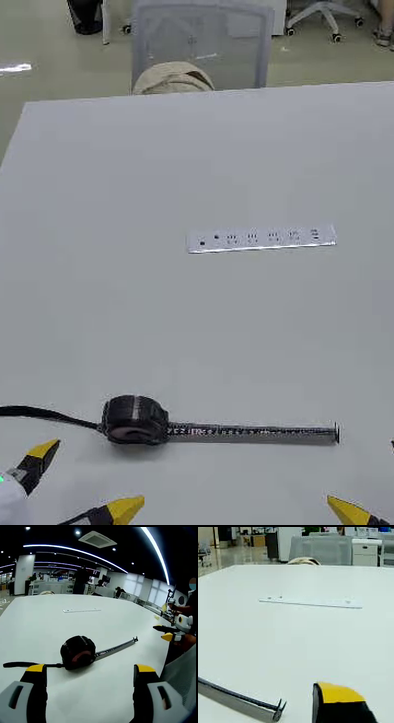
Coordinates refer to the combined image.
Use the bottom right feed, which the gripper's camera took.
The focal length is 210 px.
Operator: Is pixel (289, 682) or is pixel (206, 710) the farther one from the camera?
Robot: Pixel (289, 682)
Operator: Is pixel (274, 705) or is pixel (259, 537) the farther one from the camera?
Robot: Pixel (259, 537)
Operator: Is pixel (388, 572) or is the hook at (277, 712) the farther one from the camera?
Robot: Pixel (388, 572)
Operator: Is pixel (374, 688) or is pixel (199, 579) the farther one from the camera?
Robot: Pixel (199, 579)
